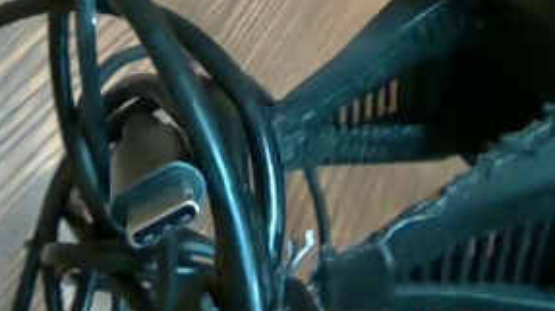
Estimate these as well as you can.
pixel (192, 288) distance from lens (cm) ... 9
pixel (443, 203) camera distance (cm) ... 14
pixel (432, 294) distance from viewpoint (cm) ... 15
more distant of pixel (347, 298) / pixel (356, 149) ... pixel (356, 149)
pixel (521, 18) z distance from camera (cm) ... 17
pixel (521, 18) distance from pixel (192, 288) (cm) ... 12
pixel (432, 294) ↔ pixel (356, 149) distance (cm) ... 6
